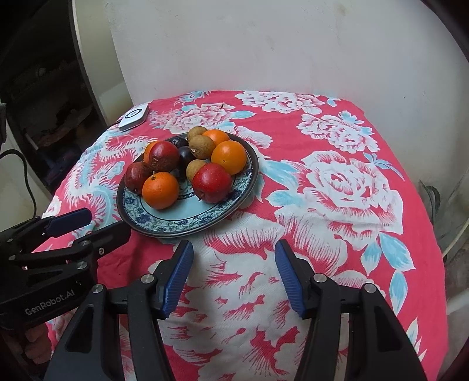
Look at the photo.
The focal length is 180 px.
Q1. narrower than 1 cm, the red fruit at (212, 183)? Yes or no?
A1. No.

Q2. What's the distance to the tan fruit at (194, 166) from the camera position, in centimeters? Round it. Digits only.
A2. 16

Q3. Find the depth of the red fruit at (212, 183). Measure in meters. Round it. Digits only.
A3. 0.14

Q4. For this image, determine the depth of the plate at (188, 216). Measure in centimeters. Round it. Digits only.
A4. 15

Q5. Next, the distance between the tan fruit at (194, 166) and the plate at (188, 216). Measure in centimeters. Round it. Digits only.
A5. 5

